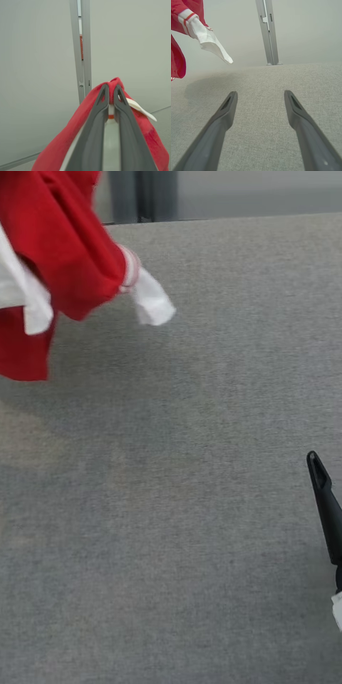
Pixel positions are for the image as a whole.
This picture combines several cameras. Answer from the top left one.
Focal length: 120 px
Depth reading at pixel <146, 97>? Measure in m.
around 0.848 metres
Taking pixel <135, 63> as the reference, how far behind it is pixel <156, 89> in depth? Measure in m.
around 0.167 metres
What is the depth value of pixel <89, 87>? Measure in m.
around 0.659 metres
How far is pixel <20, 116> from pixel <156, 89>? Measure in m.
around 0.915 metres
Give the depth of pixel <112, 37> relative to the camera. Measure in m.
around 0.567 metres
Is distance camera to pixel <124, 21> smaller than 0.4 metres? Answer yes or no.
no
So how far away from us is pixel <20, 116> in this picture? Measure in m.
around 0.630 metres
